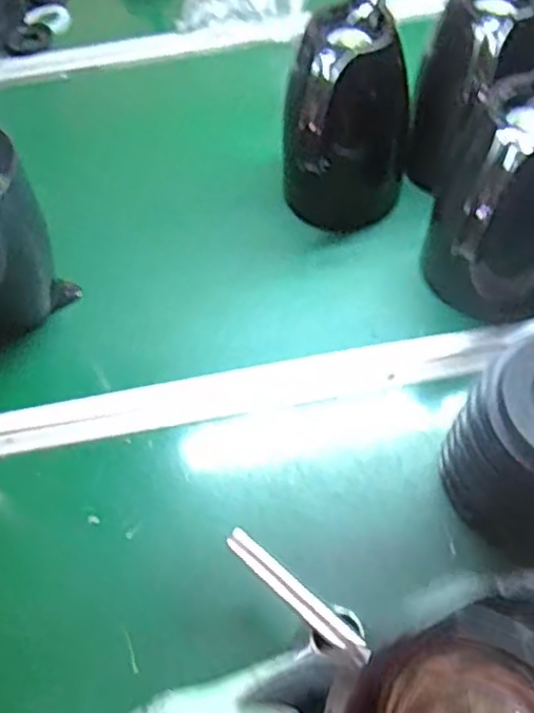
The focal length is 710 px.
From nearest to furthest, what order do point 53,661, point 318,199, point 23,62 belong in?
point 53,661
point 318,199
point 23,62

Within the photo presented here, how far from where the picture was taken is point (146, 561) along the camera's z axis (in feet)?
1.929

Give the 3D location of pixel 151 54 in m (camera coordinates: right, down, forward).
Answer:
(-0.157, -0.409, 0.965)

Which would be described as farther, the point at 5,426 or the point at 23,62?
the point at 23,62

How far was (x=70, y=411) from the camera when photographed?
0.682 metres

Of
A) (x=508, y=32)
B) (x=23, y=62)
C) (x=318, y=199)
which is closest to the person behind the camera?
(x=508, y=32)

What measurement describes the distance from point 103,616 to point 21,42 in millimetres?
778

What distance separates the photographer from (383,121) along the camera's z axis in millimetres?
705

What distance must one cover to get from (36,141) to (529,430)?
2.628ft

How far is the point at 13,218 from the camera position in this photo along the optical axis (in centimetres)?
60.8

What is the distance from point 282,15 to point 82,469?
0.651 m

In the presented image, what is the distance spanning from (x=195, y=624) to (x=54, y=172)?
2.401 ft

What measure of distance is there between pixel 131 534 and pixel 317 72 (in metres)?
0.423

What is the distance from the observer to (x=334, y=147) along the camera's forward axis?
0.696 meters

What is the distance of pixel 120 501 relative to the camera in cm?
61.2

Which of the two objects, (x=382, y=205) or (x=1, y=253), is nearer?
(x=1, y=253)

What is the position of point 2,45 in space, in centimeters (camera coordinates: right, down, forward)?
(-35.8, -42.1, 95.9)

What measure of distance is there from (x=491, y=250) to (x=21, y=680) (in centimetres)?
52.1

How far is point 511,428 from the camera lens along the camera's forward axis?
0.489 m

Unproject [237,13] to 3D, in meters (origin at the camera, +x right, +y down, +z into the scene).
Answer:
(-0.039, -0.452, 0.940)

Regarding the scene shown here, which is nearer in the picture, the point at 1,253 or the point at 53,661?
the point at 53,661

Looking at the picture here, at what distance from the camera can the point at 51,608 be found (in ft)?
1.874

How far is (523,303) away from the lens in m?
0.694
